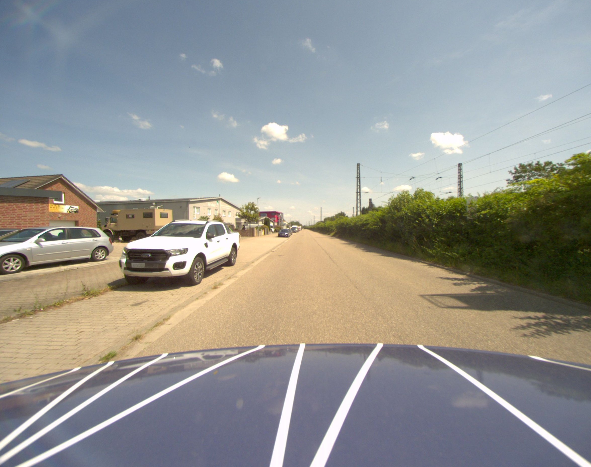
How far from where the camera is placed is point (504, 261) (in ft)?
20.4

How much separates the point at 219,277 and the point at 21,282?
533cm

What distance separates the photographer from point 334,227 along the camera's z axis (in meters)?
42.3

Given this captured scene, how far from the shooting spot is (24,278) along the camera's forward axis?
7350mm

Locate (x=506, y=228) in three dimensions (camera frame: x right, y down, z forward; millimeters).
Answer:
(5782, -134, 6066)

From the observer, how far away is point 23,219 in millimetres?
11345

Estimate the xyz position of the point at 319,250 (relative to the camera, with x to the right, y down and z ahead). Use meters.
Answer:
(1.75, 1.21, 16.10)

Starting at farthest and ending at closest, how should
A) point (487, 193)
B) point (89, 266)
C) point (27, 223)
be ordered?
point (487, 193)
point (27, 223)
point (89, 266)

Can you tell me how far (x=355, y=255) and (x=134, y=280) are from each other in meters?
10.3

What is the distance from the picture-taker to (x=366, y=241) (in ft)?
61.4

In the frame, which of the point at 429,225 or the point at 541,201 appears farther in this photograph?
the point at 429,225

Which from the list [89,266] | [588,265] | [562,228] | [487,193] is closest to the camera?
[588,265]

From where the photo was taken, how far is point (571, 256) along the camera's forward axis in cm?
459

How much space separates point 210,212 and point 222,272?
3962 cm

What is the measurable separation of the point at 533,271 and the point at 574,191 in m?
2.07

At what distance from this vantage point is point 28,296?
220 inches

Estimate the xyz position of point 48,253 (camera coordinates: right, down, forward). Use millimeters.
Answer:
(-8425, 672, 8168)

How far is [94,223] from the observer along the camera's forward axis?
24859 millimetres

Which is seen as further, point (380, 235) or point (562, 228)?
point (380, 235)

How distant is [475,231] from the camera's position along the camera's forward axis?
25.3ft

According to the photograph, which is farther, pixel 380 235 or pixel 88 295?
pixel 380 235

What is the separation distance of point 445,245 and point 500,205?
2.33 meters

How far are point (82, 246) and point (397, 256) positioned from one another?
13.6m
